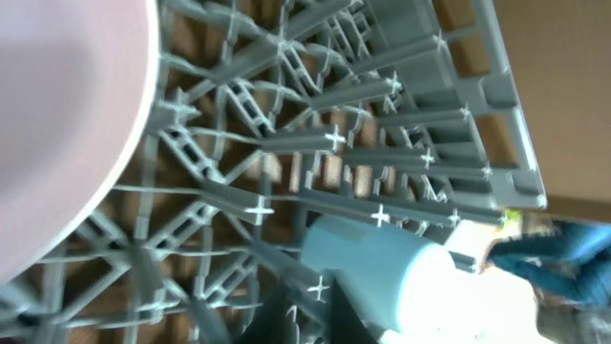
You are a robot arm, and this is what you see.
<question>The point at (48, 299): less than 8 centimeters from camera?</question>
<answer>No.</answer>
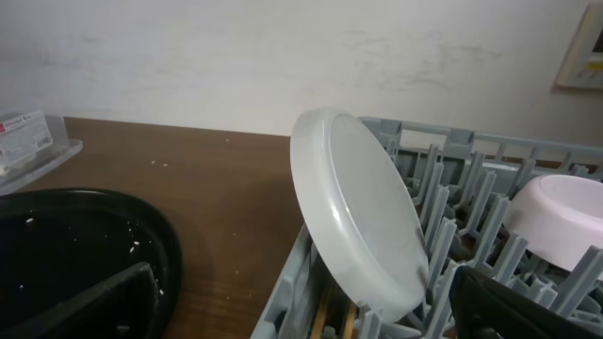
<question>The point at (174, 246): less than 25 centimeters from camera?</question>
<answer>No.</answer>
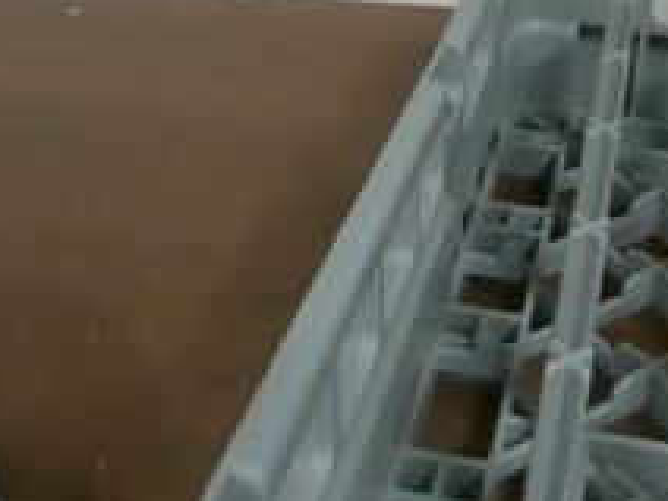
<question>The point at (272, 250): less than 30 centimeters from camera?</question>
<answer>No.</answer>
